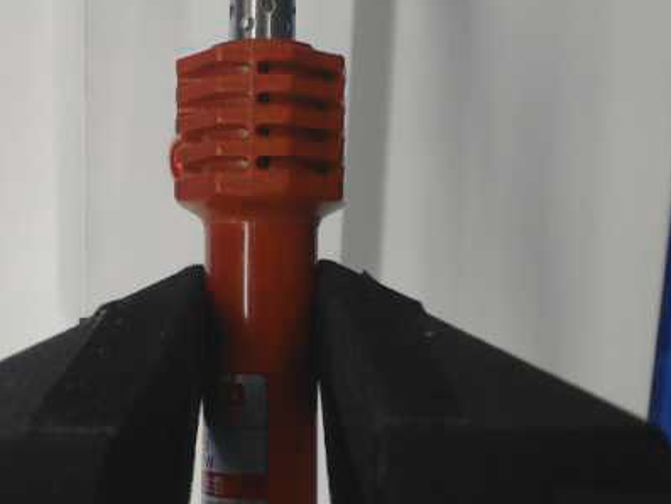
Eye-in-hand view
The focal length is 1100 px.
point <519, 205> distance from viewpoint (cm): 26.8
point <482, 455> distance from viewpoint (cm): 8.3
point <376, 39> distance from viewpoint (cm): 25.0
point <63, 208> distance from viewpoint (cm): 24.4
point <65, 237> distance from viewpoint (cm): 24.6
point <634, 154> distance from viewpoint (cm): 27.1
